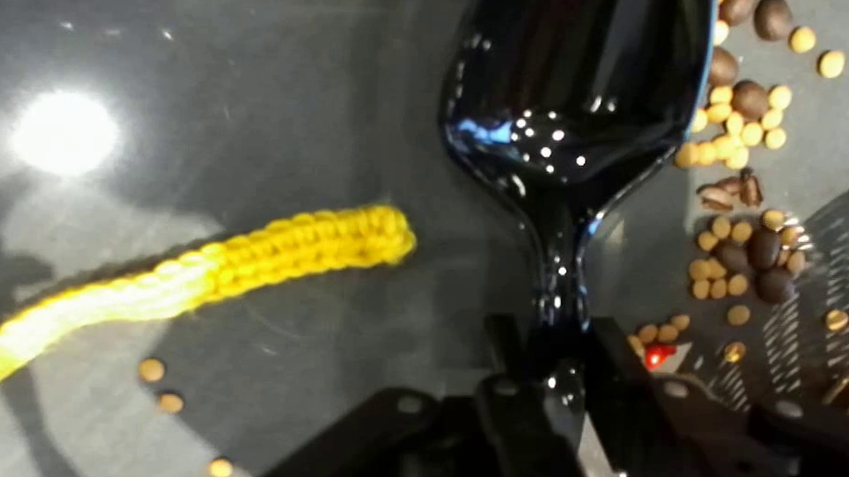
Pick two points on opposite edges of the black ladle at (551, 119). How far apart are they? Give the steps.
Real size ≈ 5.2 cm
Edges: (444, 85), (671, 157)
Size in the image = sqrt((671 - 444)^2 + (157 - 85)^2) = 238 px
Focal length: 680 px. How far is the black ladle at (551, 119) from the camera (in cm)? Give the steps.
Depth = focal length * real size / size in the image = 680 * 5.2 / 238 = 14.9 cm
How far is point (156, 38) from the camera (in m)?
0.154
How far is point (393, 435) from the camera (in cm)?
11.1
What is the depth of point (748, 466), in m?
0.098
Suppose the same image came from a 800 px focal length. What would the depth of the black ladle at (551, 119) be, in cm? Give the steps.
Depth = focal length * real size / size in the image = 800 * 5.2 / 238 = 17.5 cm
